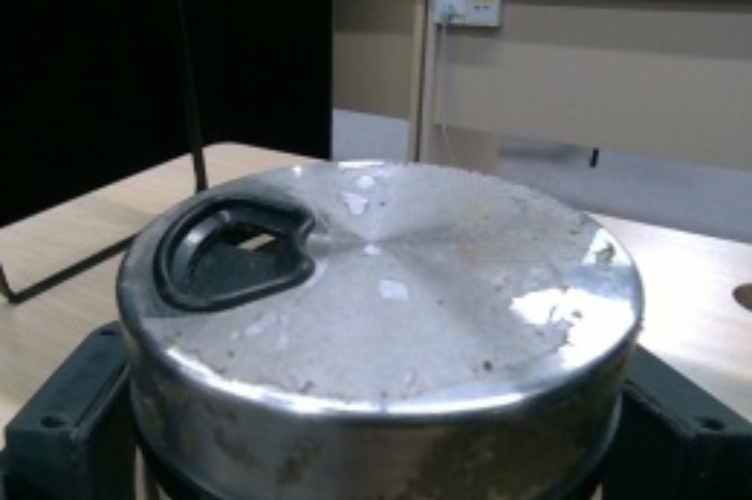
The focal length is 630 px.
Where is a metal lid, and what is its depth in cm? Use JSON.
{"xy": [377, 356], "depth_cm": 5.7}
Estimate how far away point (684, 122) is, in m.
1.402
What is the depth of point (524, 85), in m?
1.582
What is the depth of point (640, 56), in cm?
139.8
